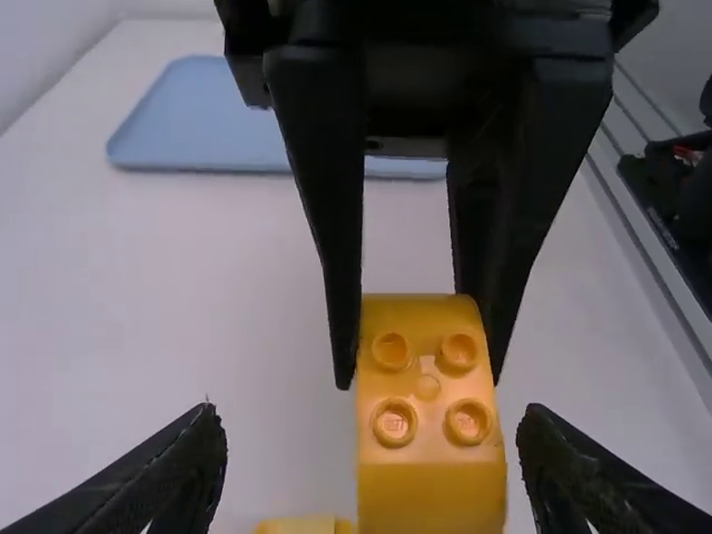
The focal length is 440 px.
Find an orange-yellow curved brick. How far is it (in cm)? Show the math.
Location: (431, 447)
Edges: (357, 414), (497, 414)
Apparent span = 497 − 357 = 140 px
True span ≈ 3.1 cm
Distance from the camera = focal length × true span ÷ apparent span = 440 × 3.1 ÷ 140 = 9.7 cm
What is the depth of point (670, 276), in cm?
36.0
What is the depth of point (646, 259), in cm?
38.7
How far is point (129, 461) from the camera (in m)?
0.067
